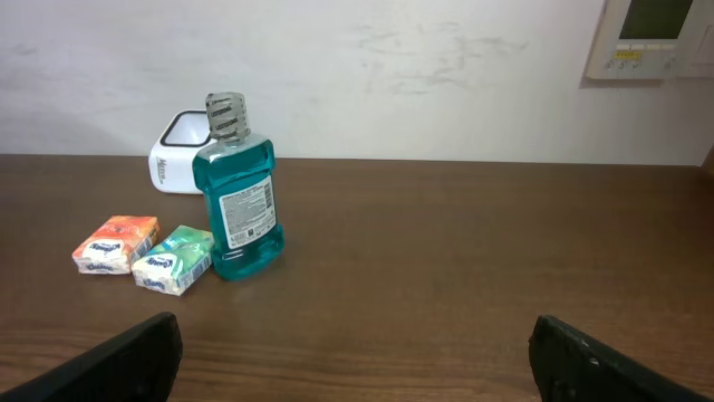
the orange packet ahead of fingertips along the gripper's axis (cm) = 23.8
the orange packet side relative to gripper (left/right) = left
